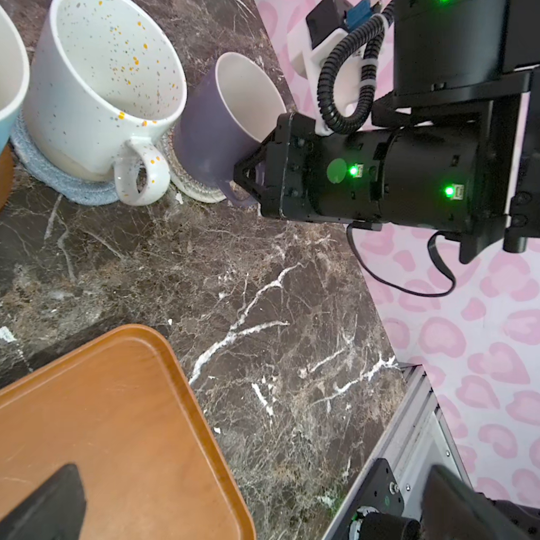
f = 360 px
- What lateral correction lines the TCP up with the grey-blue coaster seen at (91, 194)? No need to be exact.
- I'd say 13 centimetres to the left.
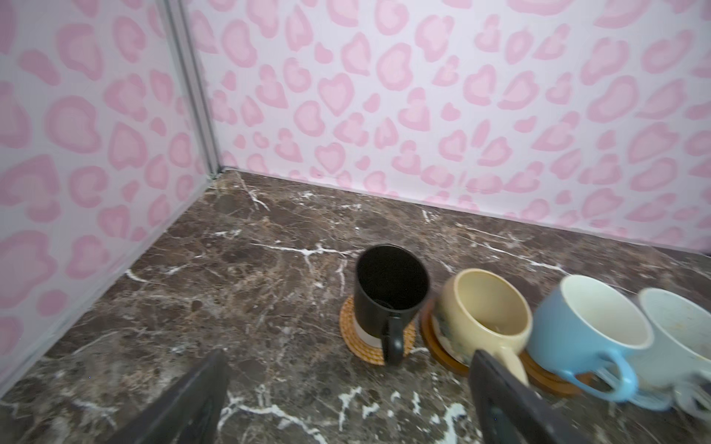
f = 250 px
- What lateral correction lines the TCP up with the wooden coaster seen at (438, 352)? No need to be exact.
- I'd say 12 centimetres to the right.
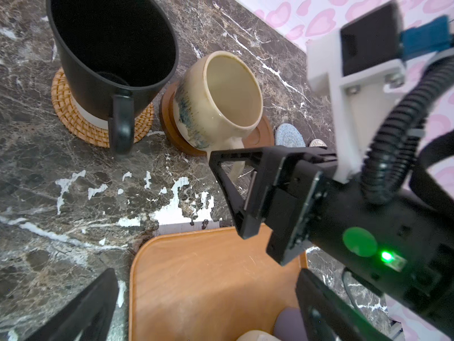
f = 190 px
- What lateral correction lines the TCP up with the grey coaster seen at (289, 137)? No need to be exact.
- I'd say 18 centimetres to the right.
